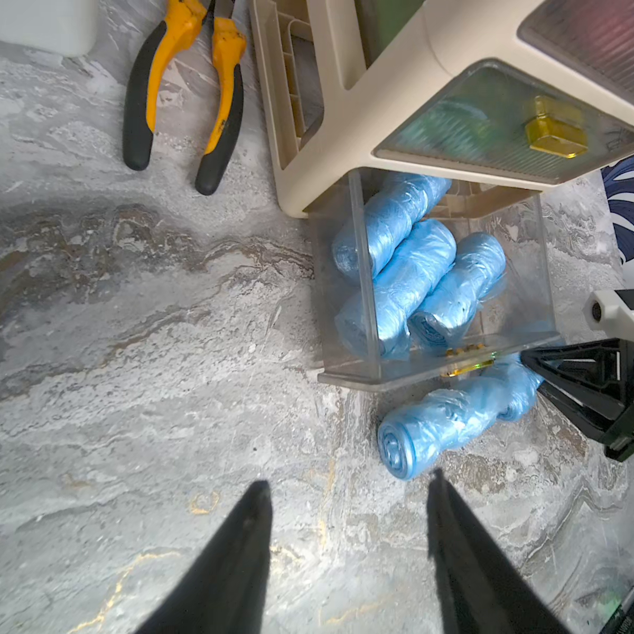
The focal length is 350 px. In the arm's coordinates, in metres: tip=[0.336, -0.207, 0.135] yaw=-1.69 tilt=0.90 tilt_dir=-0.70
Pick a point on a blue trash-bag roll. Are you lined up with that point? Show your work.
Blue trash-bag roll: pixel (408, 196)
Where the gripper would land, going straight down: (225, 448)
Offset right in the picture ≈ 0.091 m
Offset up in the picture ≈ 0.146 m
Picture right, in the arm's axes = (cos(yaw), sin(yaw)) = (cos(-1.69), sin(-1.69)) = (-0.119, -0.993)
Picture up, in the arm's axes = (-sin(yaw), cos(yaw)) = (0.993, -0.119)
Move = offset right · picture right + offset up · picture up = 0.091 · (-0.119, -0.993) + 0.146 · (0.993, -0.119) = (0.134, -0.108) m
Target = tip + move = (0.336, -0.207) + (0.134, -0.108) = (0.470, -0.315) m
Length of the move = √(0.134² + (-0.108)²) = 0.172 m
Lined up (within 0.02 m)? 0.172 ≥ 0.02, so no
